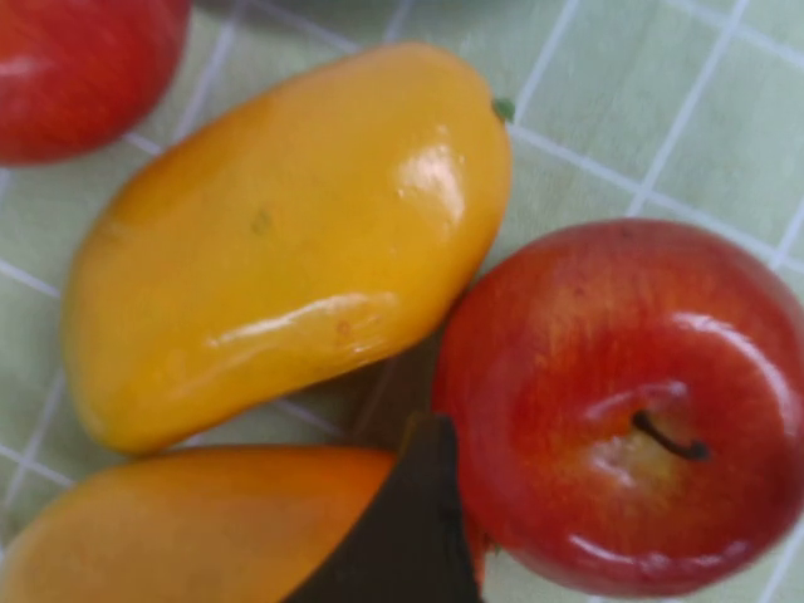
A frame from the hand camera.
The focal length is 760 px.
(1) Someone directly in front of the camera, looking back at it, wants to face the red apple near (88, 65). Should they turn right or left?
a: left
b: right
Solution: b
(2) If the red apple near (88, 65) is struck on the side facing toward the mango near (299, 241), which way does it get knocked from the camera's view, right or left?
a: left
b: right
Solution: a
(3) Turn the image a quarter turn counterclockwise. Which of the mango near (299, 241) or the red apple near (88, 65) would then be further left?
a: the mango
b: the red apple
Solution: b
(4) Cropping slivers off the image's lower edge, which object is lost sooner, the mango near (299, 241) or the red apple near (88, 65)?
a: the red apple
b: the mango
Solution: b
